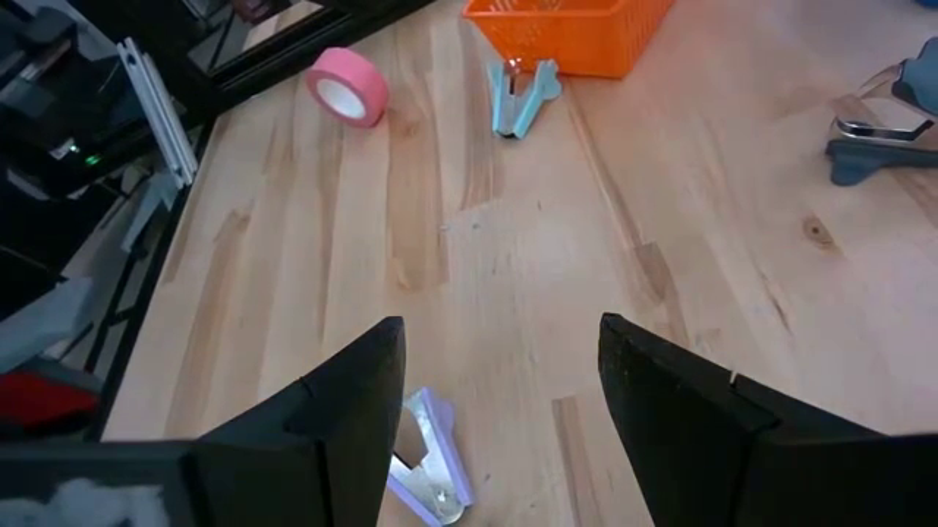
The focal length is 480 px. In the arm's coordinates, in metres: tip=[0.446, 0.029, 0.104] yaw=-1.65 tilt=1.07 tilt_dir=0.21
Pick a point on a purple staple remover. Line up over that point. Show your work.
Purple staple remover: pixel (428, 485)
Going straight down, the gripper lands at: (621, 457)
Offset right in the image ~ -0.079 m
Offset up in the image ~ -0.006 m
Image right, in the arm's axes = (cos(yaw), sin(yaw)) = (cos(-1.65), sin(-1.65)) = (-0.079, -0.997)
Image up, in the arm's axes = (-sin(yaw), cos(yaw)) = (0.997, -0.079)
Move = offset right * image right + offset up * image up = -0.079 * (-0.079, -0.997) + (-0.006) * (0.997, -0.079) = (0.000, 0.079) m
Target = tip + move = (0.446, 0.029) + (0.000, 0.079) = (0.446, 0.108) m
Length of the move = sqrt(0.000**2 + 0.079**2) = 0.079 m
Lined up already (within 0.02 m)? 0.079 >= 0.02, so no
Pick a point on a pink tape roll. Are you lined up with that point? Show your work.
Pink tape roll: pixel (346, 85)
Going straight down, the gripper lands at: (621, 457)
Offset right in the image ~ -0.144 m
Offset up in the image ~ 0.273 m
Image right, in the arm's axes = (cos(yaw), sin(yaw)) = (cos(-1.65), sin(-1.65)) = (-0.079, -0.997)
Image up, in the arm's axes = (-sin(yaw), cos(yaw)) = (0.997, -0.079)
Move = offset right * image right + offset up * image up = -0.144 * (-0.079, -0.997) + 0.273 * (0.997, -0.079) = (0.284, 0.122) m
Target = tip + move = (0.446, 0.029) + (0.284, 0.122) = (0.730, 0.151) m
Length of the move = sqrt(0.284**2 + 0.122**2) = 0.309 m
Lined up (within 0.02 m)? 0.309 >= 0.02, so no
